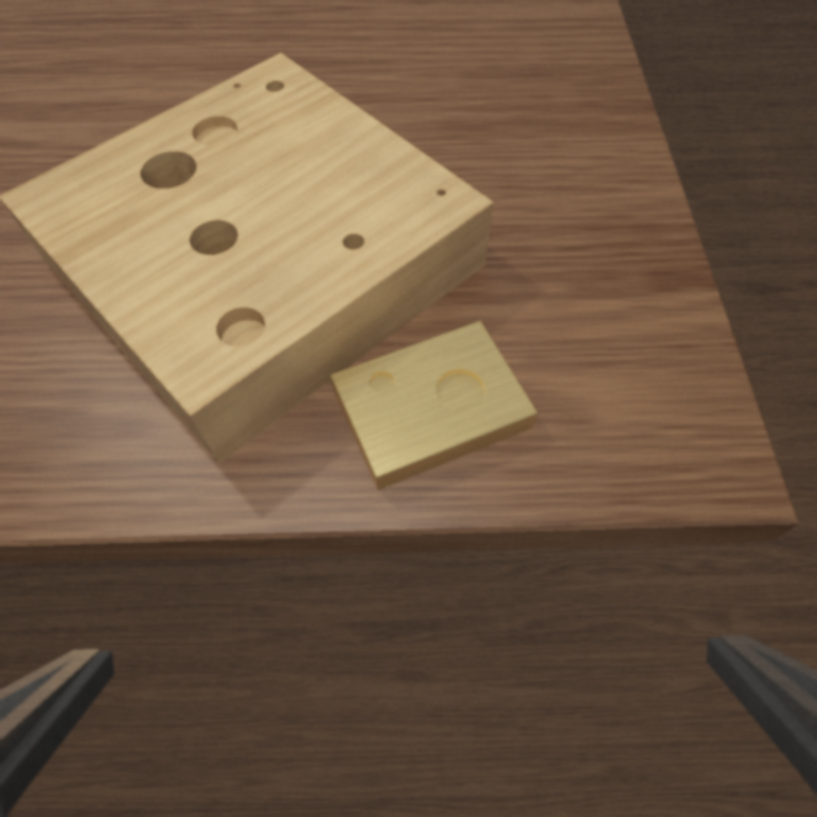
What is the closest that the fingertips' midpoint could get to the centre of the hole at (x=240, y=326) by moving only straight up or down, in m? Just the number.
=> 0.185
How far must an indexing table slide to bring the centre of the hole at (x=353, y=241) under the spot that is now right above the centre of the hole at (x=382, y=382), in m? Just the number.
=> 0.065
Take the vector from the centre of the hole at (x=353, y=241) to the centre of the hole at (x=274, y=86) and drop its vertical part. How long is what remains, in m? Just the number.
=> 0.139
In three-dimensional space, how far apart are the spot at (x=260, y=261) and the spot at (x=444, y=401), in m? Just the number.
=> 0.115
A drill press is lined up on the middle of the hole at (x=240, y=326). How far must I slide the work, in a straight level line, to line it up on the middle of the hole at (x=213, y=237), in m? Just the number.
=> 0.061
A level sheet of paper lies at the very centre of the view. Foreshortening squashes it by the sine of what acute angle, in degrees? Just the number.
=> 60
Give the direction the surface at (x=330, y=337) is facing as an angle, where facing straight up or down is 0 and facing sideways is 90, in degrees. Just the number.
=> 90
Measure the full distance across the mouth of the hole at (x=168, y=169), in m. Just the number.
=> 0.031
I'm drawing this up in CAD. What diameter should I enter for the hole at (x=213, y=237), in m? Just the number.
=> 0.025
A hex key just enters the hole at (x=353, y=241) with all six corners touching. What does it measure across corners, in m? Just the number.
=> 0.012
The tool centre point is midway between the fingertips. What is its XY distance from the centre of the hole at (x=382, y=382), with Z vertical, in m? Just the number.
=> 0.157
